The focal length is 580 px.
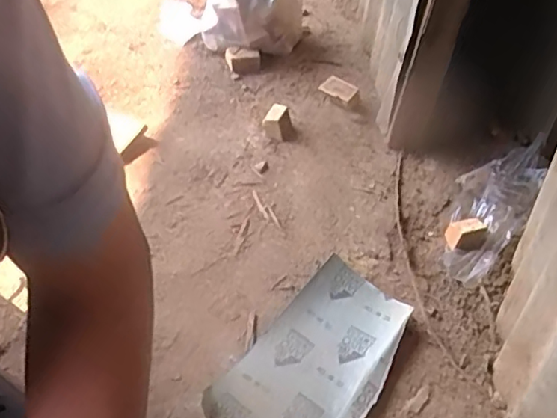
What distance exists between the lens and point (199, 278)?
0.686 meters

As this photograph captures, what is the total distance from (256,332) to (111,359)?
0.280 meters

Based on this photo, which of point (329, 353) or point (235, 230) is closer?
point (329, 353)

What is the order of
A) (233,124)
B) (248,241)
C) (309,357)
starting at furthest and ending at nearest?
1. (233,124)
2. (248,241)
3. (309,357)

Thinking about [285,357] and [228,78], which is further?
[228,78]

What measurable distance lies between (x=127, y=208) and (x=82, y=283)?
0.174ft

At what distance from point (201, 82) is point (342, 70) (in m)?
0.233

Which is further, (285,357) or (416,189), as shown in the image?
(416,189)

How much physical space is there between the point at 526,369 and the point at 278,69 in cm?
62.2

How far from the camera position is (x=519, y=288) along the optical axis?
2.011 feet

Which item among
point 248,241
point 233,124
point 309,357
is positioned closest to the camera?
point 309,357

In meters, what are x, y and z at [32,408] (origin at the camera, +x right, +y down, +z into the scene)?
(-0.141, 0.115, 0.352)

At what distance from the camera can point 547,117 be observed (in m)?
0.814

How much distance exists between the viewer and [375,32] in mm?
936

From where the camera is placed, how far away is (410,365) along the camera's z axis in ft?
2.016

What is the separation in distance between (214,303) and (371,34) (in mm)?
557

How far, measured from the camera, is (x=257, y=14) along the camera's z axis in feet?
3.036

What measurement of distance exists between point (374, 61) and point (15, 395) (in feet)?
2.286

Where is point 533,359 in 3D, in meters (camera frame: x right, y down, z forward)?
(0.241, 0.143, 0.526)

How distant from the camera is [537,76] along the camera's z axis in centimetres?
81.6

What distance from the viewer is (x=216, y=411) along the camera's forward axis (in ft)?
1.764

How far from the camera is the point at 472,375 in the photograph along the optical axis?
612 millimetres

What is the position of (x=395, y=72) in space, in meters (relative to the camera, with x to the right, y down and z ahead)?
(0.160, -0.187, 0.772)
